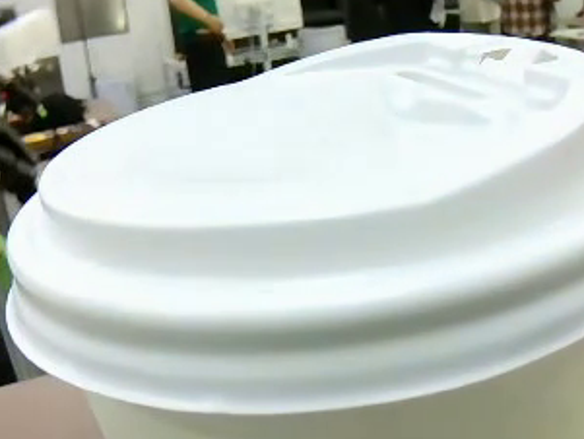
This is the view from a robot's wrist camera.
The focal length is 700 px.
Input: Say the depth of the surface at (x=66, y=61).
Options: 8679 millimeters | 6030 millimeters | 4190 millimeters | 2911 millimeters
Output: 6030 millimeters
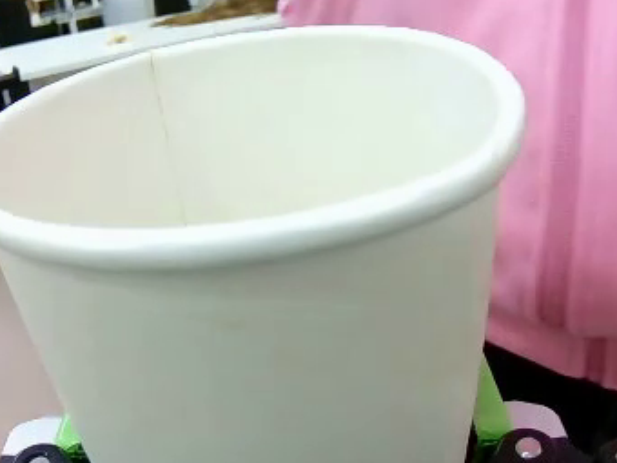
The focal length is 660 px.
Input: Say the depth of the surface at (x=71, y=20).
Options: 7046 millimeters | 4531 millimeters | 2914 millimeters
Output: 4531 millimeters
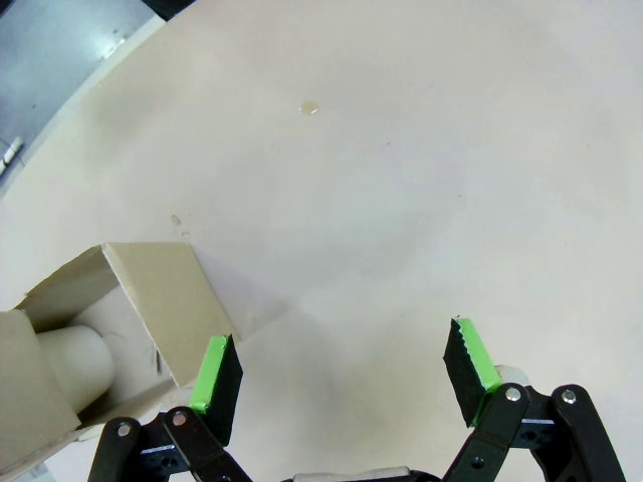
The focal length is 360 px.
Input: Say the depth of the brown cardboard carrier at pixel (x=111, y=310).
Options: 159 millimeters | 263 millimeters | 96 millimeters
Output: 263 millimeters
